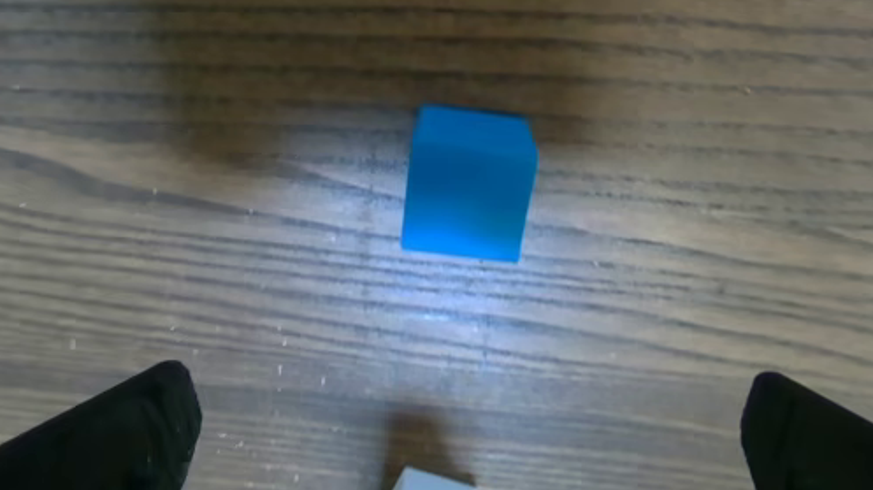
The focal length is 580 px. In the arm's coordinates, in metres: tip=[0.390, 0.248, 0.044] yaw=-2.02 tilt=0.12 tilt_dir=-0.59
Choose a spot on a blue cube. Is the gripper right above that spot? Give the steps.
Blue cube: at (469, 187)
Where the gripper would land: (467, 250)
Error right in the picture ≈ 0.000 m
Error up in the picture ≈ 0.028 m
Picture right, in the arm's axes = (cos(yaw), sin(yaw)) = (cos(-2.02), sin(-2.02)) = (-0.434, -0.901)
Picture up, in the arm's axes = (-sin(yaw), cos(yaw)) = (0.901, -0.434)
Move = error right * picture right + error up * picture up = 0.000 * (-0.434, -0.901) + 0.028 * (0.901, -0.434) = (0.025, -0.012) m
New position = tip + move = (0.390, 0.248) + (0.025, -0.012) = (0.415, 0.236) m
Distance to move = sqrt(0.025^2 + (-0.012)^2) = 0.028 m
Lined up (within 0.02 m)? 0.028 >= 0.02, so no
